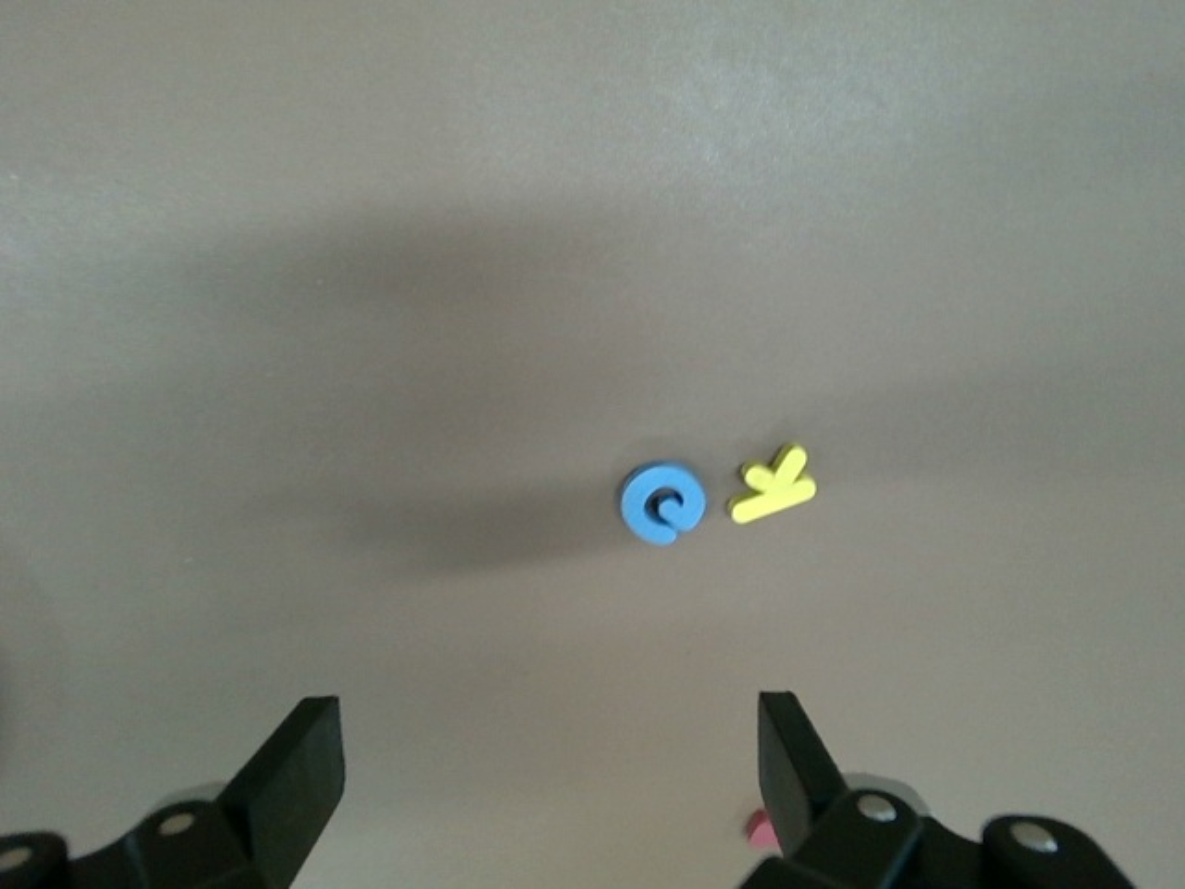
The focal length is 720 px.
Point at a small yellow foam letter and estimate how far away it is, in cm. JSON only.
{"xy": [773, 486], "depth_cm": 27.4}
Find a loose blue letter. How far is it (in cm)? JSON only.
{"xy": [661, 502], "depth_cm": 27.6}
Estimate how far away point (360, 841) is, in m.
0.341
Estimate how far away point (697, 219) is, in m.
0.247
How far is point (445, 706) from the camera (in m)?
0.315
